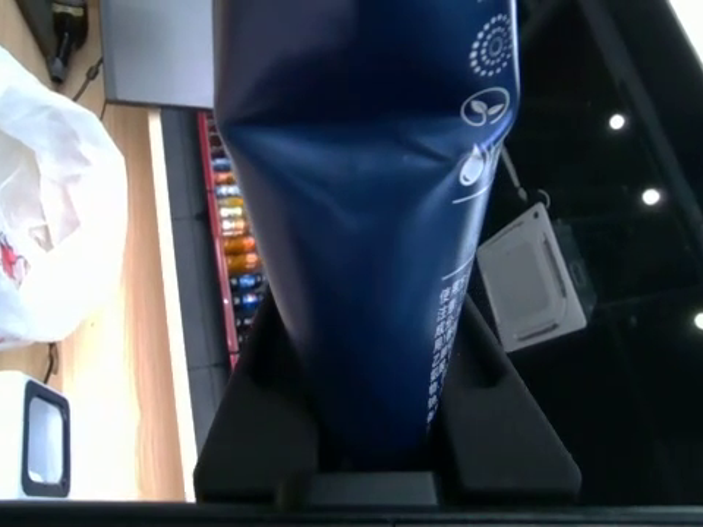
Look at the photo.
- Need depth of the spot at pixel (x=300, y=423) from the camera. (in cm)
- Somewhere near 7.3 cm.
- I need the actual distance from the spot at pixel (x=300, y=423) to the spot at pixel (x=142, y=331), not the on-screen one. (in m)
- Around 0.747 m.
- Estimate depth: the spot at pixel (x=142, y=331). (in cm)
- Somewhere near 74.1 cm.
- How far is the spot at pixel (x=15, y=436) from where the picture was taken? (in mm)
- Looks like 330 mm.
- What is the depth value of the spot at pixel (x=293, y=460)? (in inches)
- The depth is 2.7 in.
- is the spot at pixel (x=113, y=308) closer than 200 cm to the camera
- Yes.
